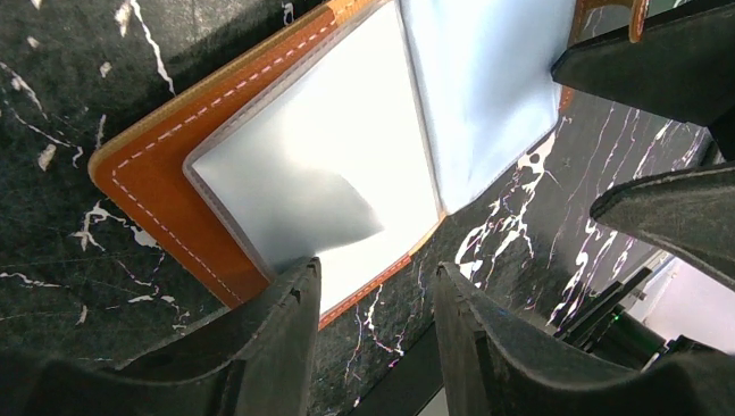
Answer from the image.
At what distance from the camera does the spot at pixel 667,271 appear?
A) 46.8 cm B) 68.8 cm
B)

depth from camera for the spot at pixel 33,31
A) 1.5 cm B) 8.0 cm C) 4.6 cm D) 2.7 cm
B)

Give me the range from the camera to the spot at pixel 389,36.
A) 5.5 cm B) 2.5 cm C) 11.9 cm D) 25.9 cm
C)

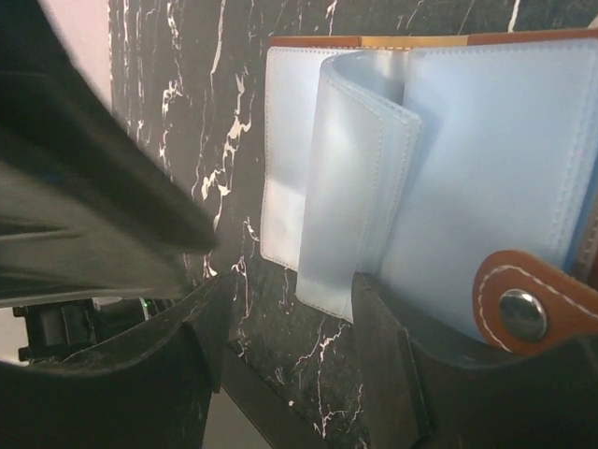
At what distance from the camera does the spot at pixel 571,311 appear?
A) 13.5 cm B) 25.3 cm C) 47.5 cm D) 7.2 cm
D)

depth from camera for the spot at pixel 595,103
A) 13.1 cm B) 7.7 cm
B)

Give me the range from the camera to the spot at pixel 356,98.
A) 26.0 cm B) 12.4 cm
B)

